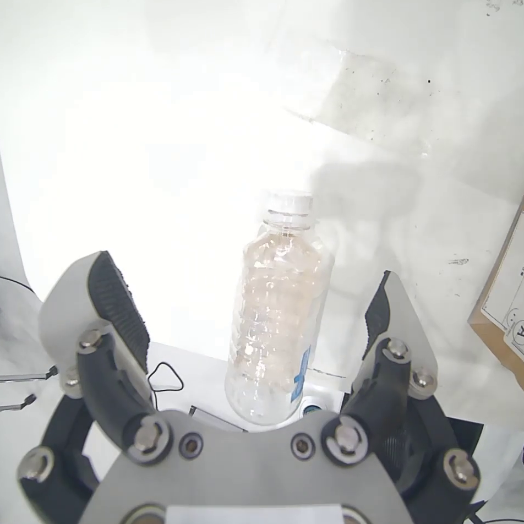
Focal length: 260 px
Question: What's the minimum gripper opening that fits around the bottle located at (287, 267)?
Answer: Best guess: 63 millimeters.

